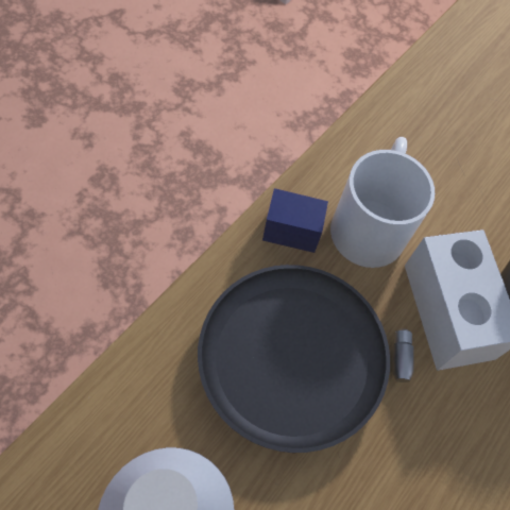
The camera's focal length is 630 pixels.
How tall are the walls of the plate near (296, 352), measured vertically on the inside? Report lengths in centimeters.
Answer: 1.5 centimetres.
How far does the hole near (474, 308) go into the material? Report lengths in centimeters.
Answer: 1.4 centimetres.
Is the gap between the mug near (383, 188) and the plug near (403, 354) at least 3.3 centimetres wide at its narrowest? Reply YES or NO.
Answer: YES.
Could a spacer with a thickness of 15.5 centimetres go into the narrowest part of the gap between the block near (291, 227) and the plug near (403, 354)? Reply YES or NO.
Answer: NO.
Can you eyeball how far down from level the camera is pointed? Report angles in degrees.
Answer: 63°.
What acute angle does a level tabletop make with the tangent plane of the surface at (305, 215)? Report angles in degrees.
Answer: 0°.
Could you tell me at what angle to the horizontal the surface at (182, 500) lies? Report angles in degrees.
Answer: 0°.
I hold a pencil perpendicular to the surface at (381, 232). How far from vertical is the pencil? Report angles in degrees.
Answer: 90°.
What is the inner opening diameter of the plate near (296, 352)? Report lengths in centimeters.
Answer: 14.4 centimetres.
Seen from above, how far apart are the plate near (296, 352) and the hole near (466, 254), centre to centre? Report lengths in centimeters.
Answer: 15.6 centimetres.
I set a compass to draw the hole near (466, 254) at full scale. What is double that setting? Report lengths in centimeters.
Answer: 2.7 centimetres.
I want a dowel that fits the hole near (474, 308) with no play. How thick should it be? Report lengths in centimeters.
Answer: 2.7 centimetres.
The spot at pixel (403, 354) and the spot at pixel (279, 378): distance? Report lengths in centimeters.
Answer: 10.0 centimetres.
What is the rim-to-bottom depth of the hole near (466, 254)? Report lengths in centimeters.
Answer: 2.4 centimetres.
